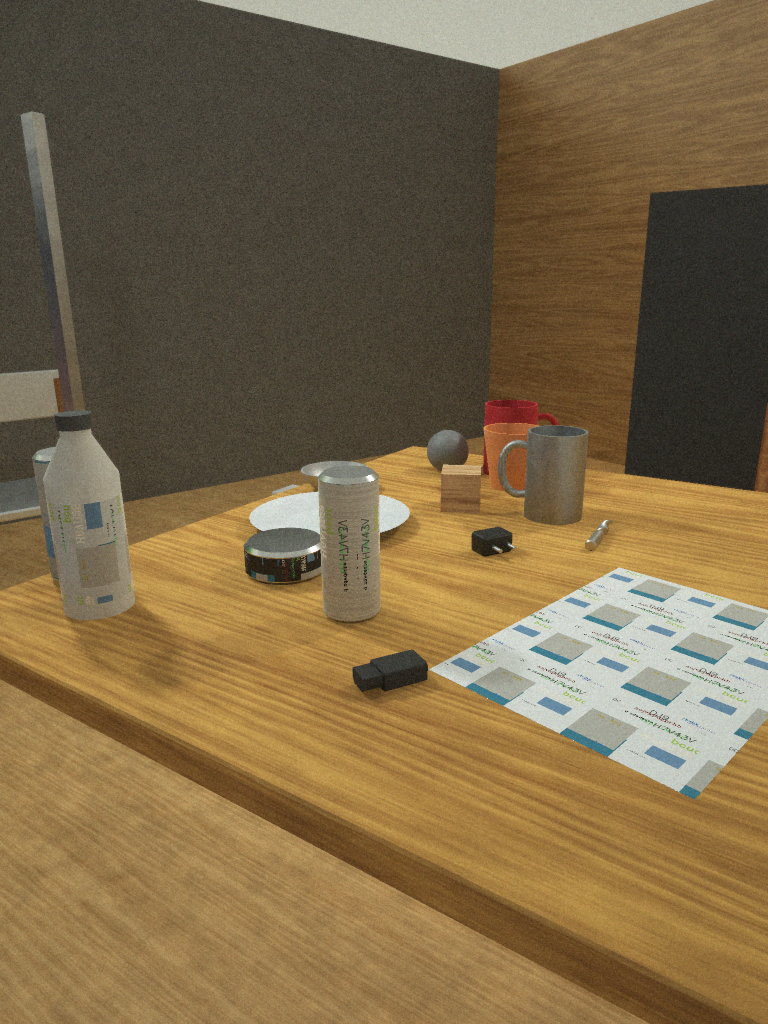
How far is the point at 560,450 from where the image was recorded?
34.12 inches

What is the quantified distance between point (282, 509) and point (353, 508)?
13.62 inches

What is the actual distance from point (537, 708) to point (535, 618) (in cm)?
14.6

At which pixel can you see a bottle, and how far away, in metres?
[87, 523], 0.629 metres

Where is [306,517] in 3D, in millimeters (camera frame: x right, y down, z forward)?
(-99, 7, 922)

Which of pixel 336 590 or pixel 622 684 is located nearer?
pixel 622 684

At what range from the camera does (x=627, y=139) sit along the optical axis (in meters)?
4.195

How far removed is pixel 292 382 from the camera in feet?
14.556

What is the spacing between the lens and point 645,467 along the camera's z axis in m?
2.509

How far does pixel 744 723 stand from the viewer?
0.491 m

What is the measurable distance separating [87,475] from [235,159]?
3.821 metres

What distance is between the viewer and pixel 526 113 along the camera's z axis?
15.493ft

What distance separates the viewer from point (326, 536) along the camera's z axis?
0.621 metres

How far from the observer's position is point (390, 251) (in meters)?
4.644

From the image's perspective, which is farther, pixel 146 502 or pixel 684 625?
pixel 146 502

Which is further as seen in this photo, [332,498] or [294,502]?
[294,502]

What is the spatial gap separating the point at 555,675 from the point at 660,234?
214.7cm

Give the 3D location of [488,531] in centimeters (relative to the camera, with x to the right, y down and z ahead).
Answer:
(11.7, 2.2, 80.4)
